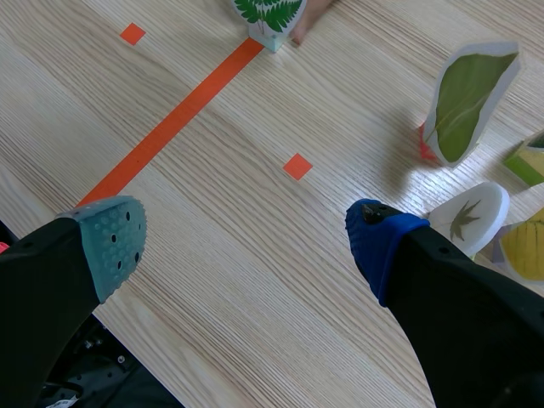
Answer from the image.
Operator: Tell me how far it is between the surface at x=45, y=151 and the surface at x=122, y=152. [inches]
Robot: 2.9
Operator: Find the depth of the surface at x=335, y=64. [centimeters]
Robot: 33.9
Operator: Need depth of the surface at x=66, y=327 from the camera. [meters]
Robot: 0.087
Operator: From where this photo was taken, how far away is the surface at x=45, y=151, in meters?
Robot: 0.308
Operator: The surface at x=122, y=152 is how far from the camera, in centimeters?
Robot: 30.9
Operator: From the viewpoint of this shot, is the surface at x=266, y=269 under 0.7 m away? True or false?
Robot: true
